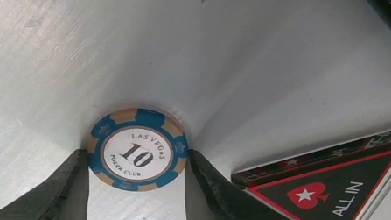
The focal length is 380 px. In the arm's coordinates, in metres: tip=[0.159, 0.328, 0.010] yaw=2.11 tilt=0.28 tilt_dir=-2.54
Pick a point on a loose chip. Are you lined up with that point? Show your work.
Loose chip: at (137, 149)
Where the gripper would land: (138, 156)
Offset right in the image ≈ -0.001 m
Offset up in the image ≈ 0.008 m
Image right, in the arm's axes = (cos(yaw), sin(yaw)) = (cos(2.11), sin(2.11)) = (-0.513, 0.858)
Image up, in the arm's axes = (-sin(yaw), cos(yaw)) = (-0.858, -0.513)
Move = offset right × image right + offset up × image up = -0.001 × (-0.513, 0.858) + 0.008 × (-0.858, -0.513) = (-0.006, -0.005) m
New position = tip + move = (0.159, 0.328) + (-0.006, -0.005) = (0.153, 0.323) m
Length of the move = √((-0.006)² + (-0.005)²) = 0.008 m
Lined up (within 0.02 m)? 0.008 < 0.02, so yes
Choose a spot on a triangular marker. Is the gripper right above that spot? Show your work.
Triangular marker: at (337, 183)
Where the gripper would land: (138, 156)
Offset right in the image ≈ 0.078 m
Offset up in the image ≈ -0.008 m
Image right, in the arm's axes = (cos(yaw), sin(yaw)) = (cos(2.11), sin(2.11)) = (-0.513, 0.858)
Image up, in the arm's axes = (-sin(yaw), cos(yaw)) = (-0.858, -0.513)
Move = offset right × image right + offset up × image up = 0.078 × (-0.513, 0.858) + (-0.008) × (-0.858, -0.513) = (-0.033, 0.071) m
New position = tip + move = (0.159, 0.328) + (-0.033, 0.071) = (0.126, 0.399) m
Length of the move = √((-0.033)² + 0.071²) = 0.078 m
Lined up (within 0.02 m)? 0.078 ≥ 0.02, so no
